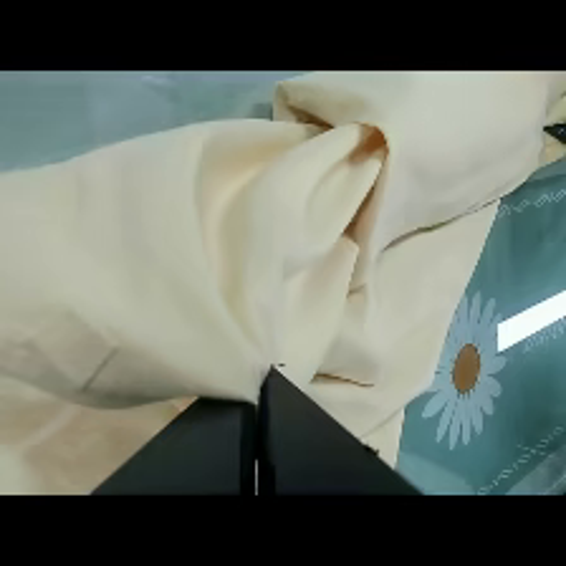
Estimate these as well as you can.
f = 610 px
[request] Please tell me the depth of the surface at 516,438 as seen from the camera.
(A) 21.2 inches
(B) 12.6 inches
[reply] (A)
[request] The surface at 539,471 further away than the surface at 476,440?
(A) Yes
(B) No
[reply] (A)
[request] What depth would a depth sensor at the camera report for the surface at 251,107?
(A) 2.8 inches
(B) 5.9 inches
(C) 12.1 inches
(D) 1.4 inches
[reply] (C)
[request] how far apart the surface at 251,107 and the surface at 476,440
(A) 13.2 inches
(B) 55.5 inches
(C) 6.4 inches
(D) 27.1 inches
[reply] (A)
